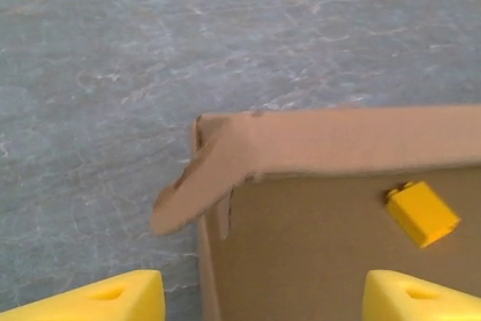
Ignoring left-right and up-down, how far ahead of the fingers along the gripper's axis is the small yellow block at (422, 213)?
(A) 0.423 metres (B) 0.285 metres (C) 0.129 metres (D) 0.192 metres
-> D
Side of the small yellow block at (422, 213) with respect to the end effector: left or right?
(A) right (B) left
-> A
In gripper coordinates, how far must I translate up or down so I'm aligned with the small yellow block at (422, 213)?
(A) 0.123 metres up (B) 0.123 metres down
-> B
